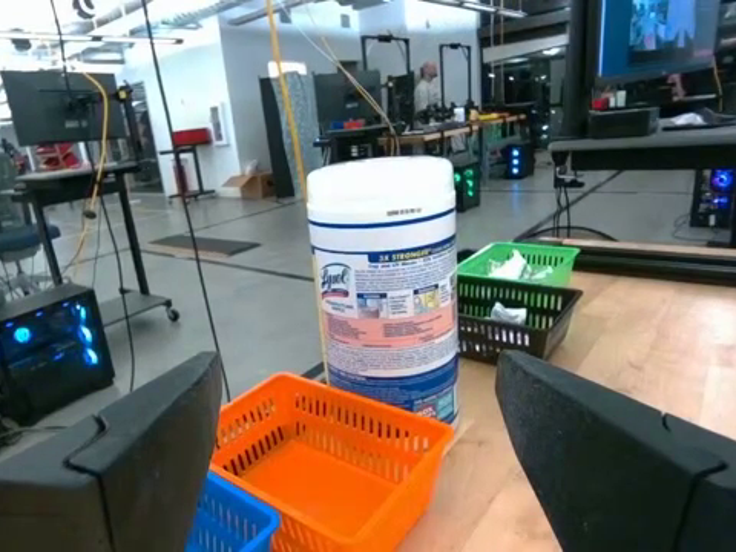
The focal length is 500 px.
How far does the hand have to reach forward to get level with the orange bin at (335, 454)? Measure in millimeters. Roughly is fine. Don't use digits. two hundred thirteen millimetres
In the approach direction, what's the distance between the fingertips and the blue bin at (236, 523)? Measure in millimeters. Roughly is fine. Don't use digits. one hundred fourteen millimetres
alignment move for the blue bin at (236, 523)? Measure in millimeters. Roughly is fine. Don't use digits. fifty-one millimetres left and one hundred sixty-three millimetres down
From the camera's perspective on the wrist, up or down to point at the orange bin at (335, 454)? down
